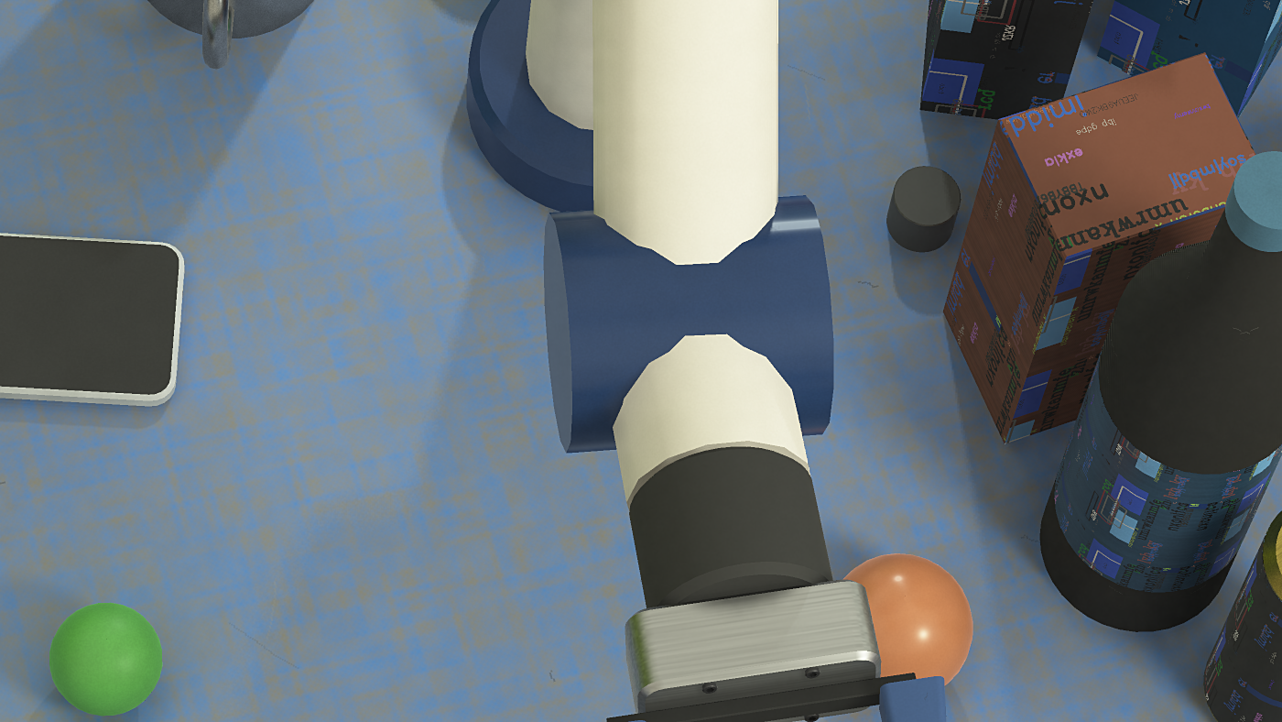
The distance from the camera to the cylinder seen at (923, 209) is 2.02 m.
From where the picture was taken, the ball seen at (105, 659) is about 1.89 m away.
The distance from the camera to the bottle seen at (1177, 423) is 1.80 m.
